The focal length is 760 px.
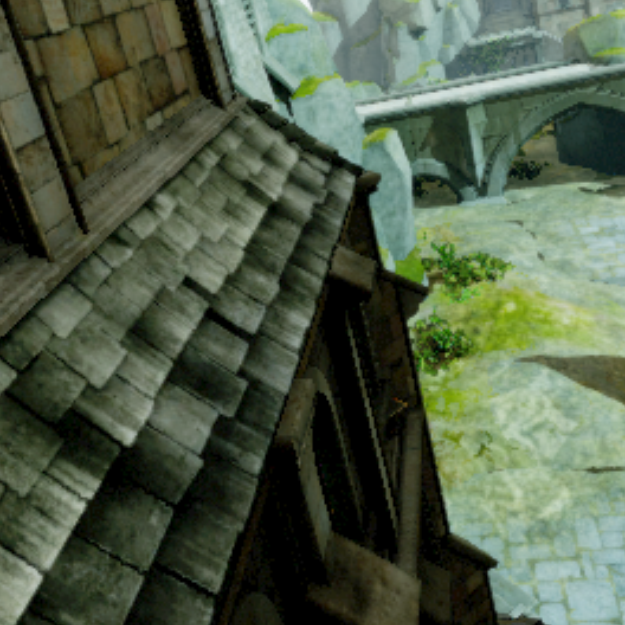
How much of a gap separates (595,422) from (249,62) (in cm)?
1260

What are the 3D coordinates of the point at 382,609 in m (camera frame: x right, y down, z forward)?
(0.50, 2.12, 5.83)

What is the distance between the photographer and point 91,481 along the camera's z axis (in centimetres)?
391

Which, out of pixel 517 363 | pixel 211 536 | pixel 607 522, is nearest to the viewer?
pixel 211 536

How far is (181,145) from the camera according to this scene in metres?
7.10

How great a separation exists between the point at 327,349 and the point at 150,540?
161 inches

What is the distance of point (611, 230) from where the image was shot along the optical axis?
94.7 ft

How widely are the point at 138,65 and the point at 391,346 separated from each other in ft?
18.1

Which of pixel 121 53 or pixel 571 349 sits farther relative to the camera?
pixel 571 349

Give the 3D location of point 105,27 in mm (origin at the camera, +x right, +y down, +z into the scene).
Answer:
(-1777, -2453, 6186)

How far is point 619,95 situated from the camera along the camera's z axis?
103 feet

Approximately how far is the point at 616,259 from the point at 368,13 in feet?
138

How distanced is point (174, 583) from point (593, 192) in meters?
32.2

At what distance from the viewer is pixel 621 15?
33.1 meters

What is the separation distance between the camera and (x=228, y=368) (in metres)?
5.23

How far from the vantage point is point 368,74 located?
62243mm

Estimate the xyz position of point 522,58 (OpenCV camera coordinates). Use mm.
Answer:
(16693, -20514, 58912)

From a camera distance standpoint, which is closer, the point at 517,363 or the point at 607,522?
the point at 607,522

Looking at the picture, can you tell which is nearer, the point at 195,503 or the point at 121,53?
the point at 195,503

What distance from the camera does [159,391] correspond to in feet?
15.3

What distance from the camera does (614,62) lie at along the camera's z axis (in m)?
32.1

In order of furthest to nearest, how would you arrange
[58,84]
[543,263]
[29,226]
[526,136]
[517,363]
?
[526,136]
[543,263]
[517,363]
[58,84]
[29,226]

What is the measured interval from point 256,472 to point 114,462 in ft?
2.98
